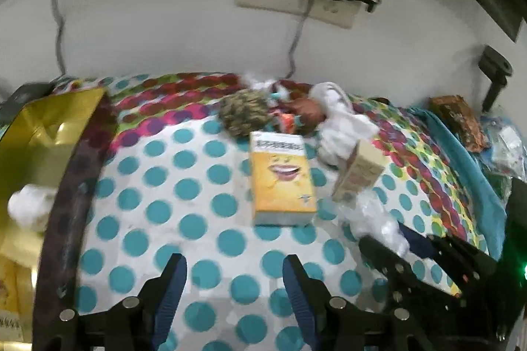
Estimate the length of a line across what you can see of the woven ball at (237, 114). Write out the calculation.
True span ≈ 4.9 cm
Opposite edges: (221, 122), (266, 102)
Span in the image = sqrt((266 - 221)^2 + (122 - 102)^2) = 49 px
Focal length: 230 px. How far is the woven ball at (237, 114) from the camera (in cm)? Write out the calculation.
Depth = focal length * true span / span in the image = 230 * 4.9 / 49 = 23.0 cm
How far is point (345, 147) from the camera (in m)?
0.202
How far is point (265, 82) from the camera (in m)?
0.258
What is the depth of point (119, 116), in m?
0.253
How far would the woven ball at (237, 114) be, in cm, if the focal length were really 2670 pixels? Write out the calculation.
Depth = focal length * true span / span in the image = 2670 * 4.9 / 49 = 267.0 cm
